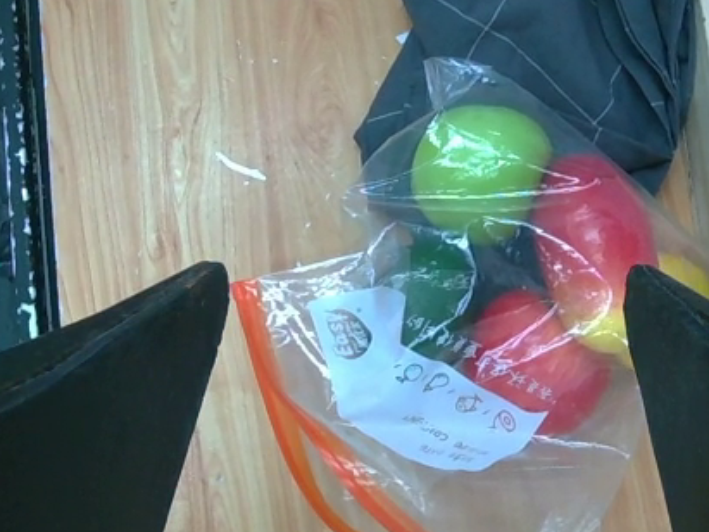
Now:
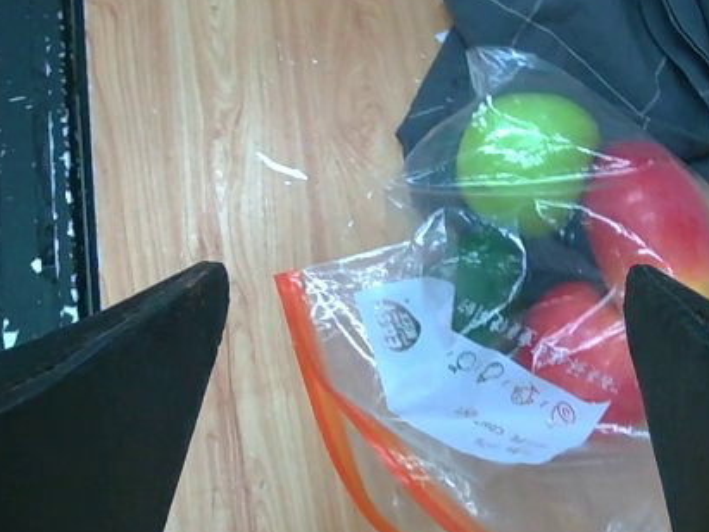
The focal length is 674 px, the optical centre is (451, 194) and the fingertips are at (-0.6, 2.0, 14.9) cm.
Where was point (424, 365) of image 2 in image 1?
[373, 374]
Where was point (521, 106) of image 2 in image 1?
[475, 120]
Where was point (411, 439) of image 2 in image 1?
[359, 445]
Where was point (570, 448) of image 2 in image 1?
[509, 455]
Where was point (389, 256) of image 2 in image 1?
[342, 266]
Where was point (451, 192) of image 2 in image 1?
[404, 205]
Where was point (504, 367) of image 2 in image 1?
[449, 377]
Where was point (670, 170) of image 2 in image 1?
[615, 187]
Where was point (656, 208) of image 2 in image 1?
[599, 226]
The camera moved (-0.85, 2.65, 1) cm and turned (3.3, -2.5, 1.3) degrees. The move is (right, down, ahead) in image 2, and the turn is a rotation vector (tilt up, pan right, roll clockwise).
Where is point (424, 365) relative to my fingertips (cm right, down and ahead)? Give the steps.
Match in image 1: (373, 374)
Lens distortion: small
Corrected for the turn = (373, 374) rotated by (-3.3, 2.5, -1.3) degrees = (406, 417)
Shift in y = 417 − 365 = 52 px
Pixels from centre = 417 − 194 = 223 px
Depth = (focal length × move down − pixels from centre × move ahead) ÷ shift = (674 × 2.65 − 223 × 1) ÷ 52 = (1786.1 − 223) ÷ 52 = 1563.1 ÷ 52 = 30.1 cm
Right of the camera = (x − centre x) × depth ÷ focal length = (424 − 451) × 30.1 ÷ 674 = -1.2 cm
Down from the camera = (y − centre y) × depth ÷ focal length = (365 − 194) × 30.1 ÷ 674 = 7.6 cm
From the fingertips = (right, down, depth) − fingertips = (-1.2, 7.6, 30.1) − (-0.6, 2.0, 14.9) = (-0.6, 5.6, 15.2) cm
Between the fingers? no
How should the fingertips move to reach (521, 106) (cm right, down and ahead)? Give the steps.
Match in image 1: (475, 120)
Lens distortion: small
Corrected for the turn = (475, 120) rotated by (-3.3, 2.5, -1.3) degrees = (503, 158)
Shift in y = 158 − 106 = 52 px
Pixels from centre = 158 − 194 = -36 px
Depth = (focal length × move down − pixels from centre × move ahead) ÷ shift = (674 × 2.65 − (-36) × 1) ÷ 52 = (1786.1 − (-36)) ÷ 52 = 1822.1 ÷ 52 = 35.0 cm
Right of the camera = (x − centre x) × depth ÷ focal length = (521 − 451) × 35.0 ÷ 674 = 3.6 cm
Down from the camera = (y − centre y) × depth ÷ focal length = (106 − 194) × 35.0 ÷ 674 = -4.6 cm
From the fingertips = (right, down, depth) − fingertips = (3.6, -4.6, 35.0) − (-0.6, 2.0, 14.9) = (4.2, -6.6, 20.1) cm
Between the fingers? no
